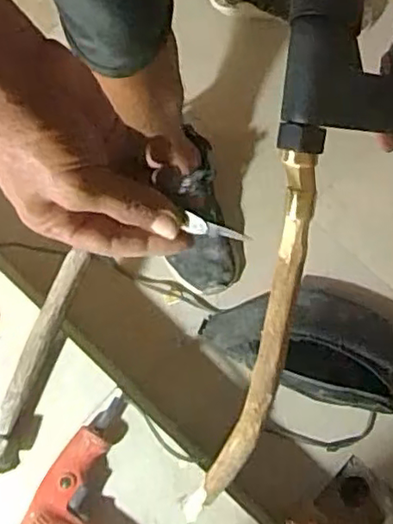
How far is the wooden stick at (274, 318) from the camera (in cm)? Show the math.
Edges: (297, 152), (191, 523)
Actual size ≈ 26.2 cm
Apparent size = √((297 - 191)² + (523 - 152)²) = 386 px
Focal length ≈ 630 px
Distance from the camera = focal length · actual size / apparent size = 630 · 26.2 / 386 = 42.8 cm
